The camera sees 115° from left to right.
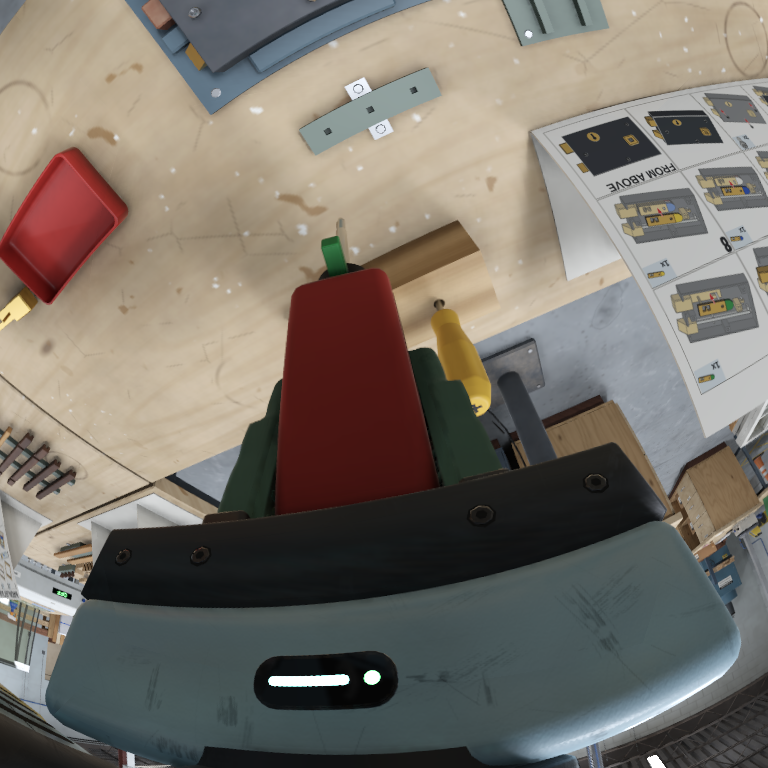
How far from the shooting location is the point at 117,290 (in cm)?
35.1

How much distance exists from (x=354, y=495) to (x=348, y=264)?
0.119 meters

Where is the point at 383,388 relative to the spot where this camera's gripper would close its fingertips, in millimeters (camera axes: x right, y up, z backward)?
(10, -1, 46)

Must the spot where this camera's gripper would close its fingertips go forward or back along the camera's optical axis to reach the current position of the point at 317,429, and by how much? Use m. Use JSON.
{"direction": "back", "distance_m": 0.052}

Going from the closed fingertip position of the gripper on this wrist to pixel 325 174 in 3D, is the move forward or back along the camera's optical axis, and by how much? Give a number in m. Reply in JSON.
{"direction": "forward", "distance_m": 0.154}

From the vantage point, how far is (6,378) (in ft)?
1.312

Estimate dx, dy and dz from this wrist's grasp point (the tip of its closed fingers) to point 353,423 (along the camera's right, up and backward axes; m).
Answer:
(0.002, -0.010, 0.053)

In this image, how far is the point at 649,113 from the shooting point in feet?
0.802

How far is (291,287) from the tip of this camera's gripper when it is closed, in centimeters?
27.2

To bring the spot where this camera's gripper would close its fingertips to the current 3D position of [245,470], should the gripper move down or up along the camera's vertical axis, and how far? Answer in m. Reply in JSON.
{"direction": "down", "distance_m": 0.024}

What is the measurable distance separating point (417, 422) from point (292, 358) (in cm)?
4.9

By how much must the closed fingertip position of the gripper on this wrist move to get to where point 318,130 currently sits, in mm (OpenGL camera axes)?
(-44, 211, -115)

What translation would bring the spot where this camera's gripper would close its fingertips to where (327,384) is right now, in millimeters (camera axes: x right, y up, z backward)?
(-6, 0, 41)

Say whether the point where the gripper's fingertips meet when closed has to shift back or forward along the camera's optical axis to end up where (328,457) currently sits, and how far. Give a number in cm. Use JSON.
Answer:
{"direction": "back", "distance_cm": 5.8}

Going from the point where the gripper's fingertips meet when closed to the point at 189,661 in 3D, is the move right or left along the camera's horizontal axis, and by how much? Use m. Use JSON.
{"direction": "left", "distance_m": 0.018}

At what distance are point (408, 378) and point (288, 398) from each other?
36mm

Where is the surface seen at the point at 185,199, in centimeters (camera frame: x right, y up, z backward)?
(-18.7, 17.4, -29.9)

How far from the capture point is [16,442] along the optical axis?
1.654ft

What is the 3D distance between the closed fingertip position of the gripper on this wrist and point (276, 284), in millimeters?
274

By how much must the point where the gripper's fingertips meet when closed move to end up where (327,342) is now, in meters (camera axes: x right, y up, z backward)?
(-0.008, 0.014, 0.028)
